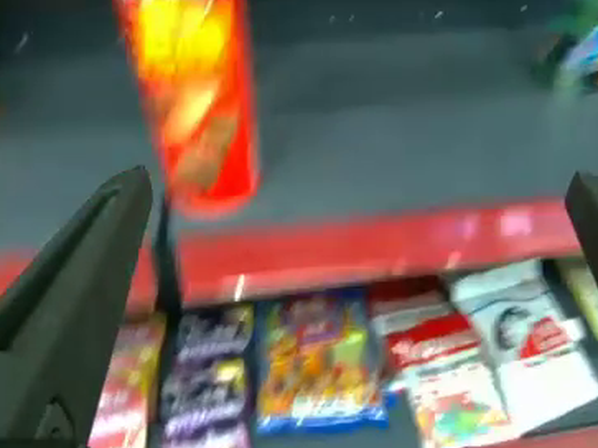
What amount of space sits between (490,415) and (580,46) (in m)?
0.454

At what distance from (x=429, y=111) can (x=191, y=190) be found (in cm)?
22.7

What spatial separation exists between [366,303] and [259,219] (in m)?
0.475

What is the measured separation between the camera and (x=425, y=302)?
78.2 cm

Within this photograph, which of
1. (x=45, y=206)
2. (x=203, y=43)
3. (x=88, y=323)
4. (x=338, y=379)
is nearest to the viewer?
(x=88, y=323)

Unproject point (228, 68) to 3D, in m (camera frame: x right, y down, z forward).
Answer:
(-0.041, -0.091, 0.314)

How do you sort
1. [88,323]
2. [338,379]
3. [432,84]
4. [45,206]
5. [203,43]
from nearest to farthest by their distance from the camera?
[88,323] → [203,43] → [45,206] → [432,84] → [338,379]

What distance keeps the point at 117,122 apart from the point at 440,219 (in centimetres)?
28.3

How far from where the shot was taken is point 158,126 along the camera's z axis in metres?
0.337

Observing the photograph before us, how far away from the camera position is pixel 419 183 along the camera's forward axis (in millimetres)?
389

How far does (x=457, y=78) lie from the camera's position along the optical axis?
1.684ft

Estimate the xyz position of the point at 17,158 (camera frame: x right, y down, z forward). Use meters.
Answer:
(-0.222, -0.052, 0.433)

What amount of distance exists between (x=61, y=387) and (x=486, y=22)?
0.622m

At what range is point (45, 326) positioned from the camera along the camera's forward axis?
0.272 ft

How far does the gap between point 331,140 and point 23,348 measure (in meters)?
0.372

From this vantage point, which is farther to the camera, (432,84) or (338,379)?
(338,379)

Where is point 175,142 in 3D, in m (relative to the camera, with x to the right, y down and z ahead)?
(-0.077, -0.051, 0.340)

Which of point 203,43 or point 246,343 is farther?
point 246,343

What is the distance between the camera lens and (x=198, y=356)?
743 mm

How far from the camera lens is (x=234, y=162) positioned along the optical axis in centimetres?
35.3

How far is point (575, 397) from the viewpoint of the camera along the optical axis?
69.0 centimetres

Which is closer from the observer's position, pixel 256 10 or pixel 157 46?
pixel 157 46

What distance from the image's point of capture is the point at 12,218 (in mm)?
378
